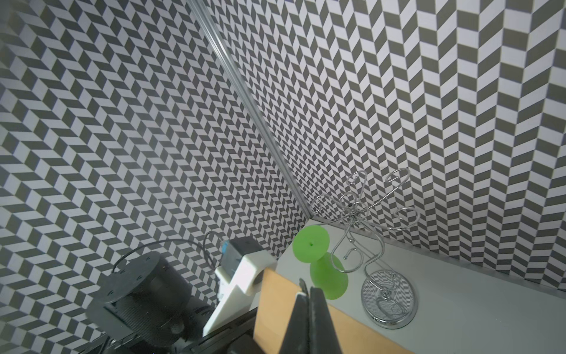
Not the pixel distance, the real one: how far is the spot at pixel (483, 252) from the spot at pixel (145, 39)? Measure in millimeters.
around 1000 millimeters
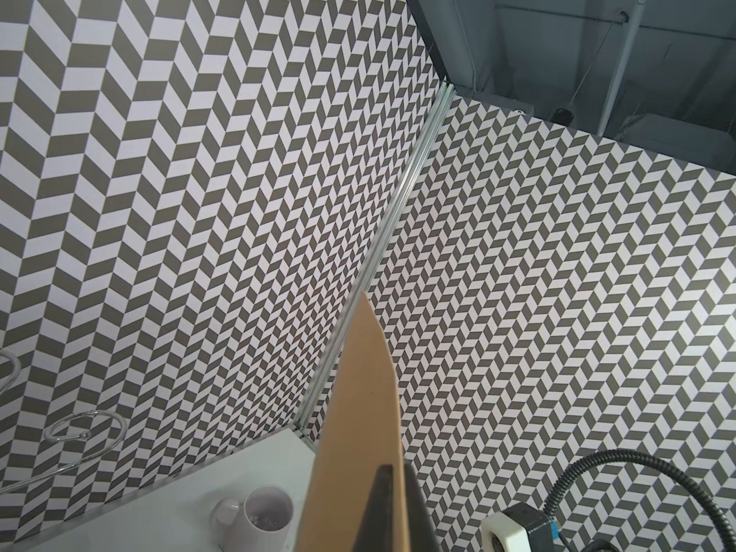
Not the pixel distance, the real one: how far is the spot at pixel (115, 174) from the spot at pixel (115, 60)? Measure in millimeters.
around 103 millimeters
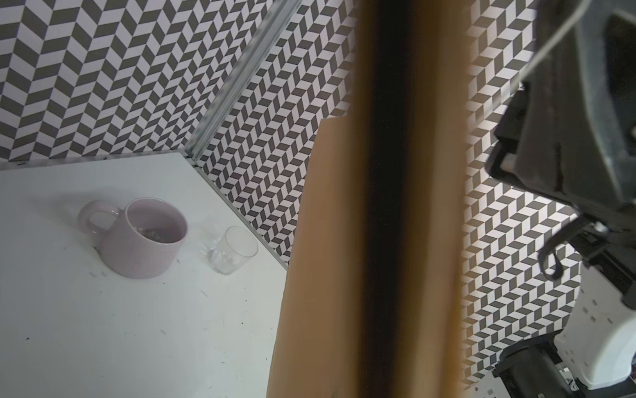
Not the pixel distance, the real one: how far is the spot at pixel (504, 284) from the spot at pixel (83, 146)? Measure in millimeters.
around 918 millimeters
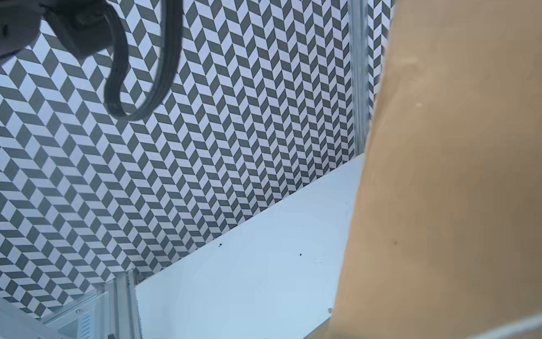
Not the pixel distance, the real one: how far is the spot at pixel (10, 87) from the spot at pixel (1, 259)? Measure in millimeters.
around 311 millimeters
